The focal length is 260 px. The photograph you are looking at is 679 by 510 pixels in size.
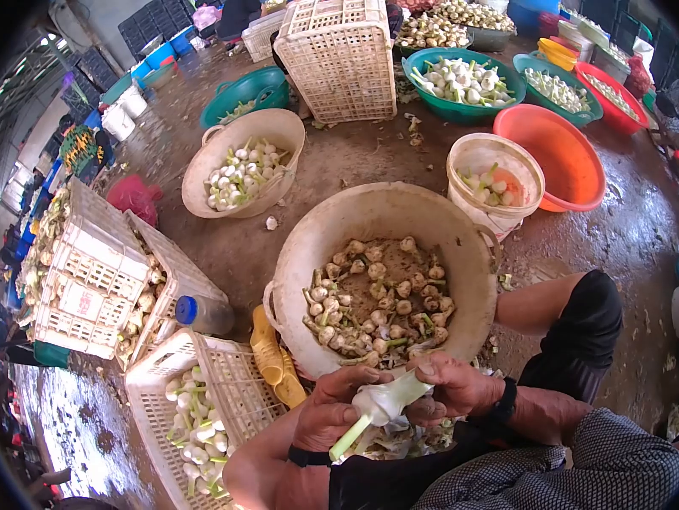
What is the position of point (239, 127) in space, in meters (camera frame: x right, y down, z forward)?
(-0.452, -0.571, 1.007)

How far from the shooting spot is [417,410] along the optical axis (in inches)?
9.31

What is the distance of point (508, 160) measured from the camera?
611 mm

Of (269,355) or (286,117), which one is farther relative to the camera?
(286,117)

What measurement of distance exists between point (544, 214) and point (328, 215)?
75.1 centimetres

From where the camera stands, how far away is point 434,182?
0.827 metres

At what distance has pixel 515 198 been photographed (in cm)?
66.4

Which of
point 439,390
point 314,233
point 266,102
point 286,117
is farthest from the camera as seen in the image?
point 266,102

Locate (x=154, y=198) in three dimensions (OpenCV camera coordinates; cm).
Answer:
(-99.5, -30.9, 111.4)

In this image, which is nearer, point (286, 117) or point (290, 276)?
point (290, 276)

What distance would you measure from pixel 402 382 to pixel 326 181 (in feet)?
2.634

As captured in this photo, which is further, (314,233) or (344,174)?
(344,174)

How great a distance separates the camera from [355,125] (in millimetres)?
1021

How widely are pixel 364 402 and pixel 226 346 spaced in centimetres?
49.6

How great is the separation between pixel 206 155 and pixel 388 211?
2.729 feet

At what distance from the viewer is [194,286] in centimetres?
67.6

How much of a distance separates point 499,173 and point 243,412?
3.132 feet

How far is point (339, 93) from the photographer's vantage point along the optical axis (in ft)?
2.778

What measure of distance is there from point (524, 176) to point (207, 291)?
1.009 m

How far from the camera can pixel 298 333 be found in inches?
23.38

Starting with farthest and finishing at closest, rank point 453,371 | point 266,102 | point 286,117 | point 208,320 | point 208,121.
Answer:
point 208,121
point 266,102
point 286,117
point 208,320
point 453,371

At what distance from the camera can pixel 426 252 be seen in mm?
739

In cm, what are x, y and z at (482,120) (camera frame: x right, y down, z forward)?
(58.7, -56.7, 86.4)
